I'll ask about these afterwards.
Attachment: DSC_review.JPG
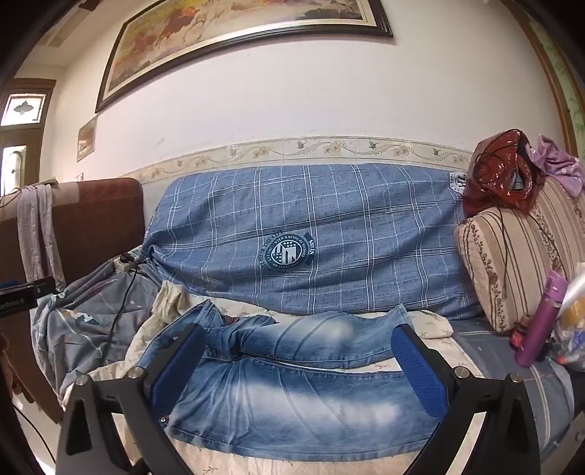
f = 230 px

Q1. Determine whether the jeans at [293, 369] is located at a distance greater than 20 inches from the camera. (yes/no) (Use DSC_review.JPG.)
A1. no

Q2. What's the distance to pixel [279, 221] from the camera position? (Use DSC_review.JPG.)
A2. Maybe 25.5 inches.

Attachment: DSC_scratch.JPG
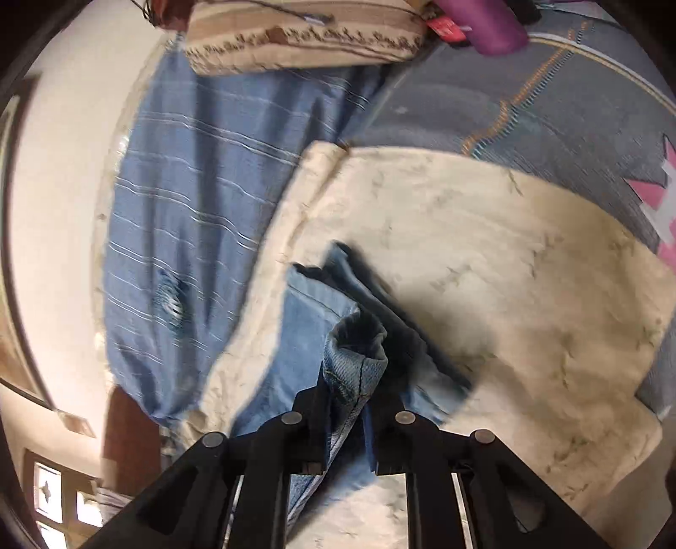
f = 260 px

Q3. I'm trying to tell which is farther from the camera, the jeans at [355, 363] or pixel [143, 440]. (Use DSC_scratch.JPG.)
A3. Pixel [143, 440].

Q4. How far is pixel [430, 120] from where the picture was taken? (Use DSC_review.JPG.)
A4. It's about 29.0 inches away.

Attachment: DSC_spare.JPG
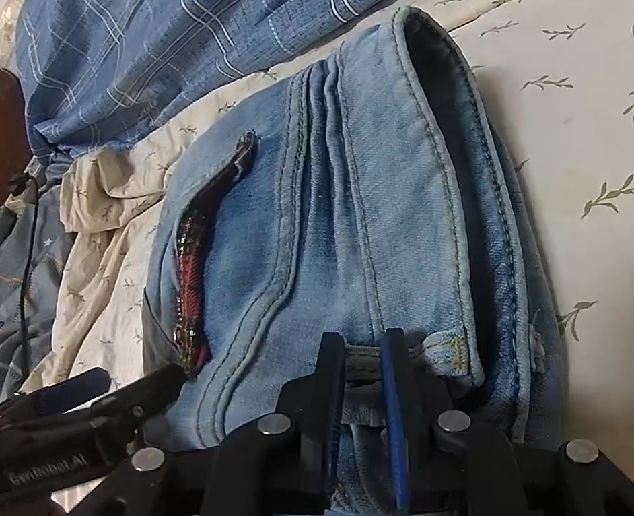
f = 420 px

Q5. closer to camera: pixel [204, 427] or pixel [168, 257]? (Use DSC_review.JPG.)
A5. Pixel [204, 427] is nearer.

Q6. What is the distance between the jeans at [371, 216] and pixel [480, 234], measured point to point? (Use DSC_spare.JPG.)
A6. The distance is about 1.5 inches.

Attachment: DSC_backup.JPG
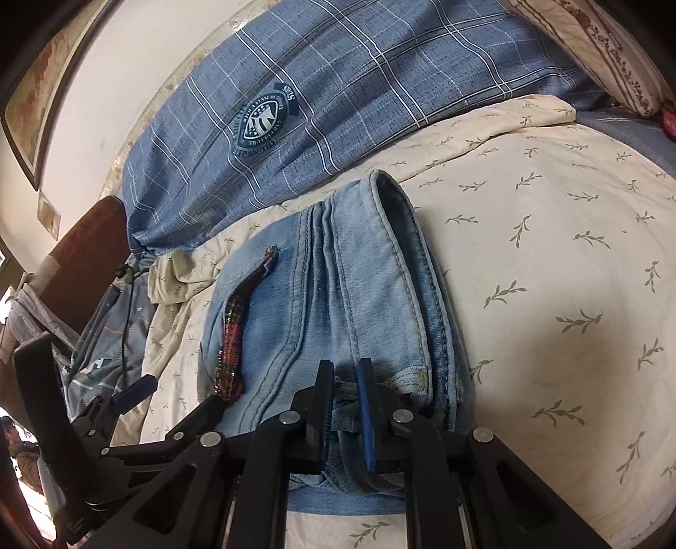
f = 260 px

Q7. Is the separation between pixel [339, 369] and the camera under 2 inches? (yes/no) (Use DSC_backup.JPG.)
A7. no

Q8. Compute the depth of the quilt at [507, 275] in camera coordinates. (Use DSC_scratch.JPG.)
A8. The quilt at [507, 275] sits about 4.3 inches away.

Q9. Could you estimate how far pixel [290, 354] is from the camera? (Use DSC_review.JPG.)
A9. 16.1 inches or so.

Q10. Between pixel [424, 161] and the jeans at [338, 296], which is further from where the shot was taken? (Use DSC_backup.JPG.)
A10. pixel [424, 161]

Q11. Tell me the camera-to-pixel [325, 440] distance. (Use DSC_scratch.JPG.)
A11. About 2.9 inches from the camera.

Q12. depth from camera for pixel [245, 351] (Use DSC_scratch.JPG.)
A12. I'd say 17.5 inches.

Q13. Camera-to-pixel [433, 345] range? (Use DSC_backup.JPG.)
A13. I'd estimate 4.6 inches.

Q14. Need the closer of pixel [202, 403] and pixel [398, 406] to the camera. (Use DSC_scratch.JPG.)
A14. Pixel [398, 406] is in front.

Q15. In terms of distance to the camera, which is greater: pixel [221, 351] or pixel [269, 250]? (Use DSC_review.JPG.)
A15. Looks like pixel [269, 250].

